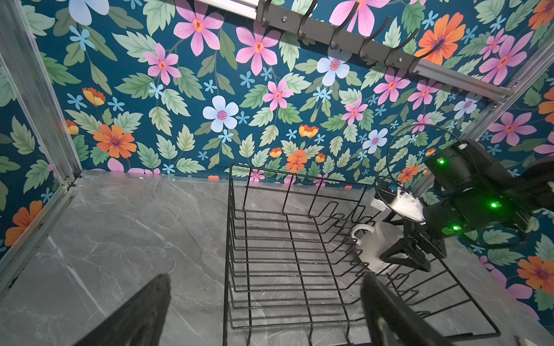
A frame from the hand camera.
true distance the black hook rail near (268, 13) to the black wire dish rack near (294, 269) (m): 0.481
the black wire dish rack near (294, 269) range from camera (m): 0.427
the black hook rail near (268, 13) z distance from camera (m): 0.351
